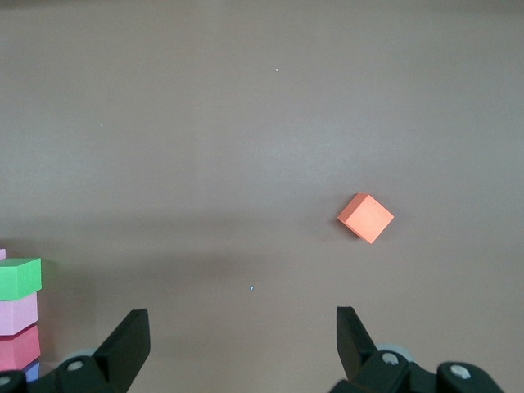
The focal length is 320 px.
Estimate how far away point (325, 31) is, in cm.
57.1
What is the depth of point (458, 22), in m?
0.57
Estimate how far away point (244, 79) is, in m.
0.58
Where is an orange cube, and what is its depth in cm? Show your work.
Location: (365, 218)
Opposite edges: (349, 203), (382, 231)
Span in pixels = sqrt((382 - 349)^2 + (231 - 203)^2) = 43 px
Actual span: about 7.5 cm
Distance from the camera = focal length * actual span / span in pixels = 320 * 7.5 / 43 = 55.8 cm
